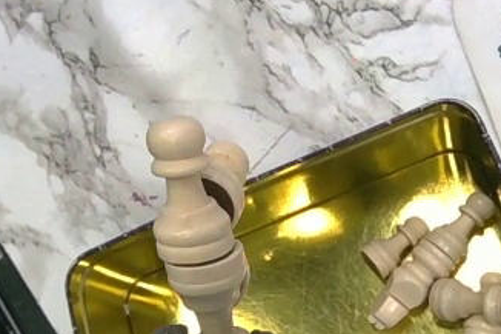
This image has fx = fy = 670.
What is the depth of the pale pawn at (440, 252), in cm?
25.3
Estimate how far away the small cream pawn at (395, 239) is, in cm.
27.4
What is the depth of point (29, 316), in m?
0.341
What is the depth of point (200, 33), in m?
0.339
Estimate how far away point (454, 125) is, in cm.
24.1
